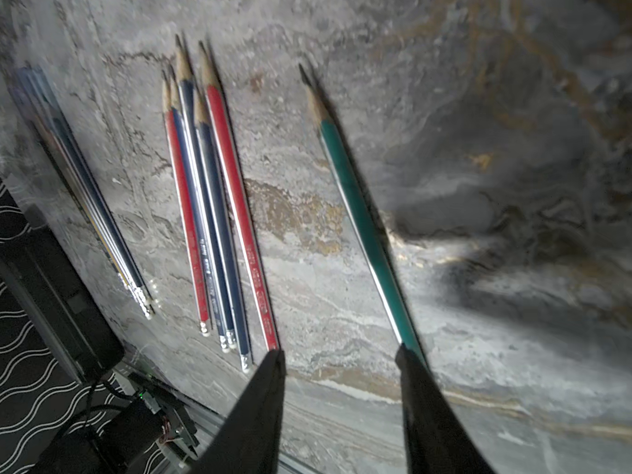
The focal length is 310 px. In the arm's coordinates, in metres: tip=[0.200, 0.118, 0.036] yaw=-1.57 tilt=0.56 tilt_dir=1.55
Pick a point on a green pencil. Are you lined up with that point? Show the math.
Green pencil: pixel (357, 210)
Where the gripper would land: (389, 307)
Offset right in the picture ~ -0.015 m
Offset up in the picture ~ 0.035 m
Picture right, in the arm's axes = (cos(yaw), sin(yaw)) = (cos(-1.57), sin(-1.57)) = (0.001, -1.000)
Picture up, in the arm's axes = (-sin(yaw), cos(yaw)) = (1.000, 0.001)
Move = offset right * picture right + offset up * picture up = -0.015 * (0.001, -1.000) + 0.035 * (1.000, 0.001) = (0.035, 0.015) m
New position = tip + move = (0.200, 0.118) + (0.035, 0.015) = (0.235, 0.133) m
Distance to move = sqrt(0.035**2 + 0.015**2) = 0.038 m
Lined up (within 0.02 m)? 0.038 >= 0.02, so no
